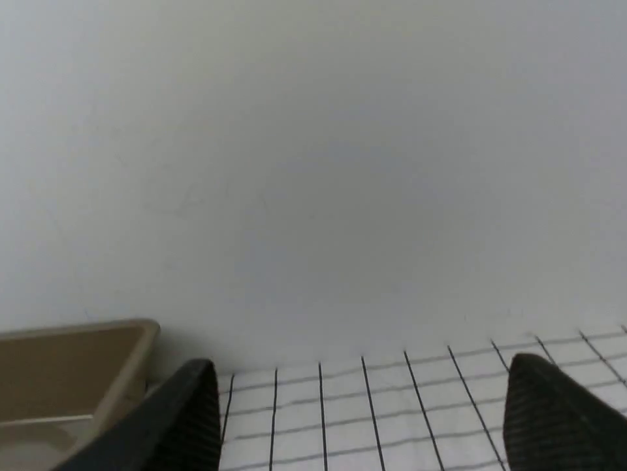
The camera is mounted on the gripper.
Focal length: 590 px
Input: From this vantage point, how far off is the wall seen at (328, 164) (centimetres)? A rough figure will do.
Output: 58
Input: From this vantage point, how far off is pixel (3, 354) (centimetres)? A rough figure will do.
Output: 62
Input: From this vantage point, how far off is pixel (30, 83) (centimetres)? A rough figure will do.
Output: 56
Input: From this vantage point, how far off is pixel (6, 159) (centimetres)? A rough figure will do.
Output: 59
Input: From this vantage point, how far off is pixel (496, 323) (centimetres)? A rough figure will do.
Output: 63
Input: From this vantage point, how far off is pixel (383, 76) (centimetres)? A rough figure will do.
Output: 55
